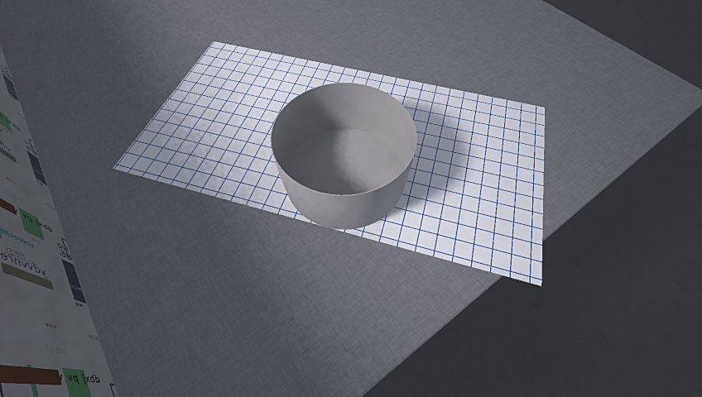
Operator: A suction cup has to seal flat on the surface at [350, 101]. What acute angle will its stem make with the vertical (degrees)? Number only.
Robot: 89
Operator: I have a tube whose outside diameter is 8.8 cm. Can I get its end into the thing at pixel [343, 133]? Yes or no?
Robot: yes
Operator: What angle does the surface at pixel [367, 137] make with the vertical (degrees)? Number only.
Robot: 89
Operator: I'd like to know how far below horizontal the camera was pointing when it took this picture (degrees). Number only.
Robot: 60
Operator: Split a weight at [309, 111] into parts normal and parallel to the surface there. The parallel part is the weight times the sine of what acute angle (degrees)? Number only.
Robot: 89
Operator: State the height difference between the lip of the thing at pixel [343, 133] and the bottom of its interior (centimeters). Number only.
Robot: 9.1
